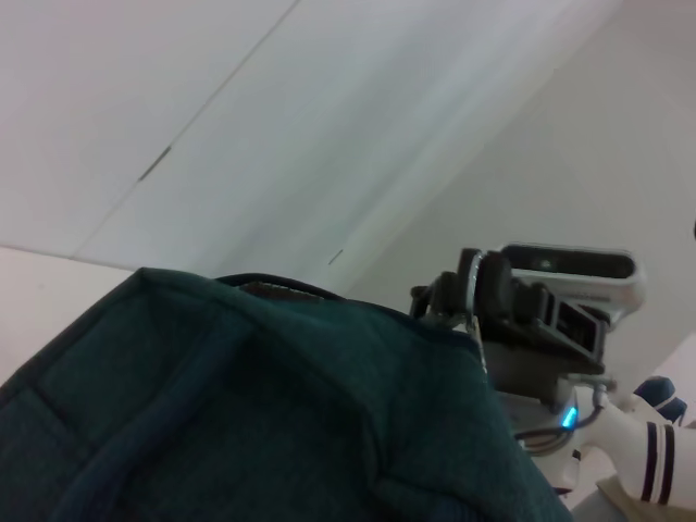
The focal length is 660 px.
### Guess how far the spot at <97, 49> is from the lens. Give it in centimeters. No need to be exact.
48cm

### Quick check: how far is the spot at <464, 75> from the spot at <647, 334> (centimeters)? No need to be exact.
88cm

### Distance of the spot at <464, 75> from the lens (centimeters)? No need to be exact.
112cm

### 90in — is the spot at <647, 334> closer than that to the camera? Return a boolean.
true

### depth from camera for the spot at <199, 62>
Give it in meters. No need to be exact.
0.57m

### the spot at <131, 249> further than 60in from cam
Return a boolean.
false

